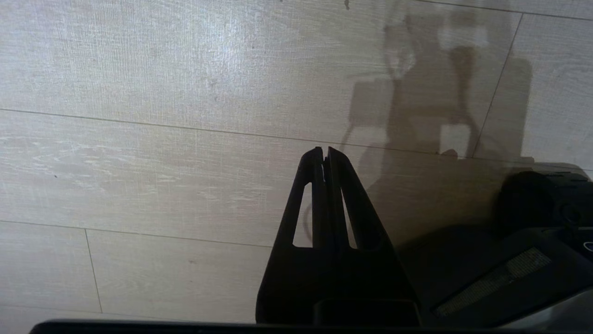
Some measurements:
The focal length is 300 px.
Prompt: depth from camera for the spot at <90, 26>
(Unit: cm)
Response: 38.9 cm

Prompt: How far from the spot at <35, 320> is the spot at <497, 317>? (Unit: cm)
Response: 79.9 cm

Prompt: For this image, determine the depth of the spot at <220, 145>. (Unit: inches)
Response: 17.6 in

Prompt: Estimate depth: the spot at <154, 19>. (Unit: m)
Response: 0.385 m

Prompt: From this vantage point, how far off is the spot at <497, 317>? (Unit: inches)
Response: 10.3 in

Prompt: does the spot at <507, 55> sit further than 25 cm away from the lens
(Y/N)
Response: Y

